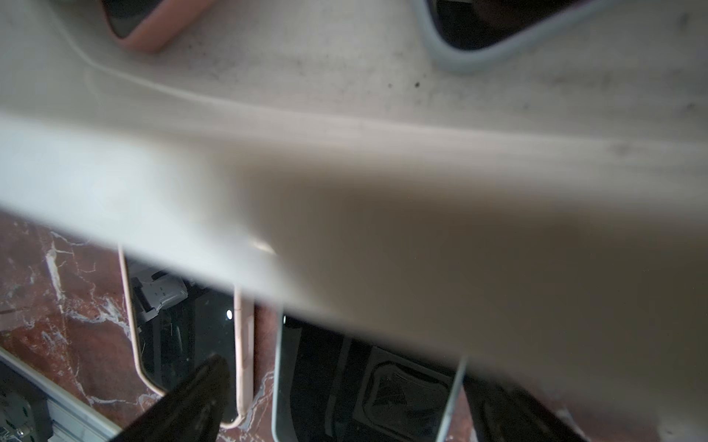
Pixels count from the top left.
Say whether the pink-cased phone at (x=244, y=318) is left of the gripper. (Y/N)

Y

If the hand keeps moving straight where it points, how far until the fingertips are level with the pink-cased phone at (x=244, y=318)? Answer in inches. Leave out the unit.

0.9

